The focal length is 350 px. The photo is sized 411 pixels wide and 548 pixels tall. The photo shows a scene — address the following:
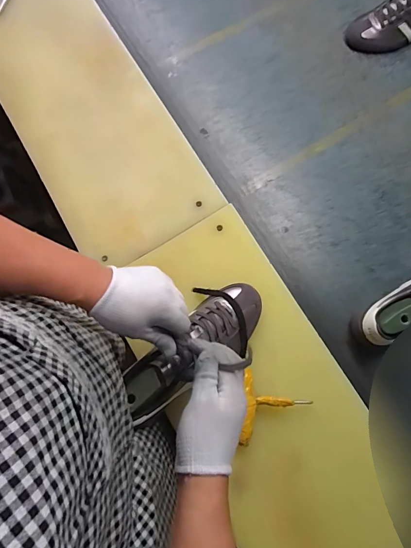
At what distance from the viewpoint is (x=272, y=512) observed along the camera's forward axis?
1.751 ft

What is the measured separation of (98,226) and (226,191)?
251 millimetres

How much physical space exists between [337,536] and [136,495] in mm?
297

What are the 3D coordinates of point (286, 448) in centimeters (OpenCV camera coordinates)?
(12.9, 27.2, 56.2)

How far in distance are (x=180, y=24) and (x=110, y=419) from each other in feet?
2.72

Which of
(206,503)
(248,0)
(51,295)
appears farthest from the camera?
(248,0)

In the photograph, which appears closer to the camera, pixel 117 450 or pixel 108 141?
pixel 117 450

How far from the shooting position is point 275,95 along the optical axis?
0.73 meters

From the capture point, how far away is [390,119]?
694 millimetres

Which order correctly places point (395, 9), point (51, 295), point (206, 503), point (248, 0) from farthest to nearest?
1. point (248, 0)
2. point (395, 9)
3. point (51, 295)
4. point (206, 503)

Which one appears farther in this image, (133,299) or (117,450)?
(133,299)

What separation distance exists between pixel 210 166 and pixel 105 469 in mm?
553

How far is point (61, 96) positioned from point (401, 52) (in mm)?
751

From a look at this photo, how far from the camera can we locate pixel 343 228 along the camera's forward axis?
0.65m

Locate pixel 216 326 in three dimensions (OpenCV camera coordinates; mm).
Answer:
(17, 75, 516)

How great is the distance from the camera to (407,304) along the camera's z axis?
0.53m

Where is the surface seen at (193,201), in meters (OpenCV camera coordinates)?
(-0.020, -0.133, 0.626)

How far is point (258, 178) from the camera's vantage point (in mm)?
685

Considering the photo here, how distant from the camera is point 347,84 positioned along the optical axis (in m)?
0.72

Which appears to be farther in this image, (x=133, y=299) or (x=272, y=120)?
(x=272, y=120)

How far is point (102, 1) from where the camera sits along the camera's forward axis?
820mm

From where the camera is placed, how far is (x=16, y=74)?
2.419 ft

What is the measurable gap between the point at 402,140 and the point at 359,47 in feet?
0.80
